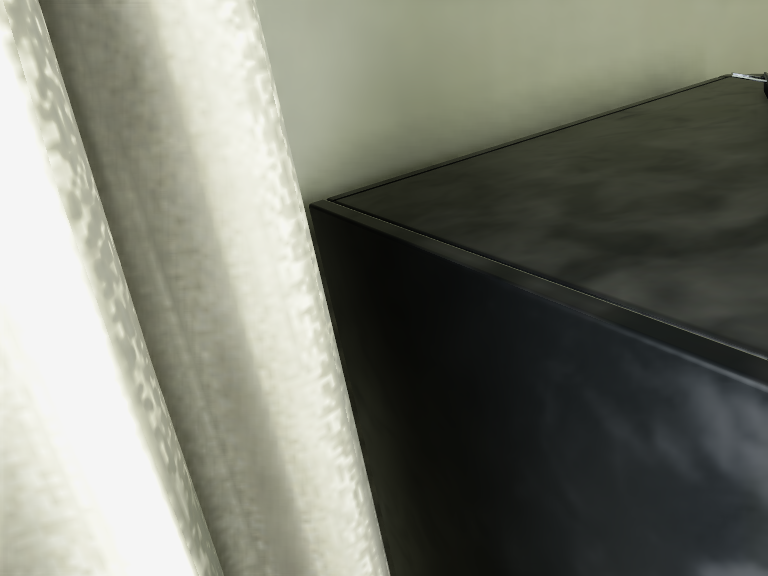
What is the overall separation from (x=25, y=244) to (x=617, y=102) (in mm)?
509

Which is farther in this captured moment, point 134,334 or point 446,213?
point 446,213

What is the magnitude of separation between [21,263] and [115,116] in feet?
0.263

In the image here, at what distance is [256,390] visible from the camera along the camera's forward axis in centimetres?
25.5

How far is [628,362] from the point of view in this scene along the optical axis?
21.0 centimetres

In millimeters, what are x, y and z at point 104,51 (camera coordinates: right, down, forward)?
(-87, -73, 214)

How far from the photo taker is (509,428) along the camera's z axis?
292 mm

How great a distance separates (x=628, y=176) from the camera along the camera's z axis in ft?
1.154

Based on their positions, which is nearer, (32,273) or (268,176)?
(32,273)

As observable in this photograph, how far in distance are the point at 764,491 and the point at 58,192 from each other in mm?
188

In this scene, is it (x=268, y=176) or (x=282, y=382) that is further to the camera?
(x=282, y=382)

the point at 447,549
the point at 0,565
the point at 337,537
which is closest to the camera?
the point at 0,565

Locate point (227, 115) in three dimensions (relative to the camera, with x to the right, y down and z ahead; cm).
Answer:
(-5.0, -5.5, 21.9)

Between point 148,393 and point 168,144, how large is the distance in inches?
3.34

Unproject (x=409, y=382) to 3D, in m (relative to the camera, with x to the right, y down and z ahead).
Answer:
(0.014, 0.052, 0.376)

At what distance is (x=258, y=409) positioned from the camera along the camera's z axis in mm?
258

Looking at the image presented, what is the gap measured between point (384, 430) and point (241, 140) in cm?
26.5

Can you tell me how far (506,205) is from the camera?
0.345 metres

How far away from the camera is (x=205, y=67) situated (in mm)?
212

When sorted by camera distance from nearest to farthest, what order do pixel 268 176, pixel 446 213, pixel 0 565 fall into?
pixel 0 565
pixel 268 176
pixel 446 213

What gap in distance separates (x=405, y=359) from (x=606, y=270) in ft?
0.480

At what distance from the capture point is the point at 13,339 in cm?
16.7

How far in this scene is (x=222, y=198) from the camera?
0.744 ft
